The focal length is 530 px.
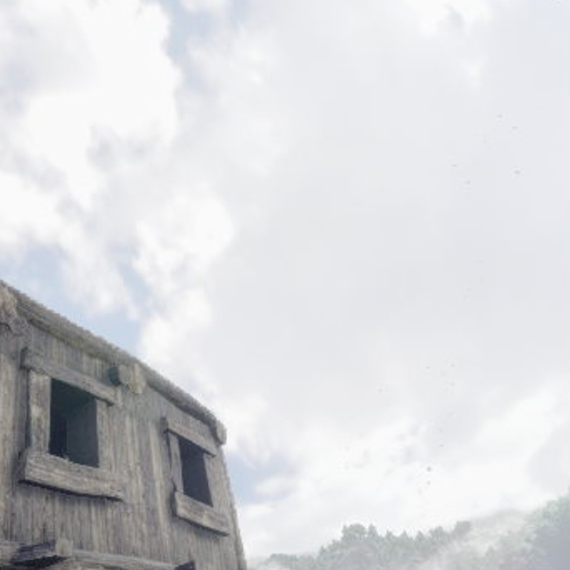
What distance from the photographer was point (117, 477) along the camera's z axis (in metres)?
6.17

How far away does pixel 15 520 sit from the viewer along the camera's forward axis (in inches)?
189

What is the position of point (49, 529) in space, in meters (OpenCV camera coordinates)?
(-2.07, 2.23, 5.06)

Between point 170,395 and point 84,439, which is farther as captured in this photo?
point 170,395

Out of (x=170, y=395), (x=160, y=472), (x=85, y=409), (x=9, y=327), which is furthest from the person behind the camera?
(x=170, y=395)

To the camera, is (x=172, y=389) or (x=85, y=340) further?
(x=172, y=389)

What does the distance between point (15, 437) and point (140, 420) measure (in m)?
2.11

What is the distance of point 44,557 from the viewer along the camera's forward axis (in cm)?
441

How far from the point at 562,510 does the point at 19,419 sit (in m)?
77.6

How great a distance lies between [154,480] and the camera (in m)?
6.88

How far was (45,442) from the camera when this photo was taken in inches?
217

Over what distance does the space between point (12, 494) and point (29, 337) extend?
5.93 feet

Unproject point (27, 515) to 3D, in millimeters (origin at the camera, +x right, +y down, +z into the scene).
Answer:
(-2192, 2048, 4940)

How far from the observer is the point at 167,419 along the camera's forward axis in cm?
771

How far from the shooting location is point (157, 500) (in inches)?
265

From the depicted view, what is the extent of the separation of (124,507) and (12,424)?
159 cm

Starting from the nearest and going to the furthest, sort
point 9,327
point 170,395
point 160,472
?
point 9,327 < point 160,472 < point 170,395

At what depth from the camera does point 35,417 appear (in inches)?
220

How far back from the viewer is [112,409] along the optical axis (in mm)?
6858

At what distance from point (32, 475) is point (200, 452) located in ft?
11.5

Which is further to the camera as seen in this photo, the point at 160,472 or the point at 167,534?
the point at 160,472

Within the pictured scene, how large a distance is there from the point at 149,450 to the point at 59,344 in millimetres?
1759

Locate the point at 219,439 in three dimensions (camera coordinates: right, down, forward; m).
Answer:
(-1.02, 2.63, 9.03)
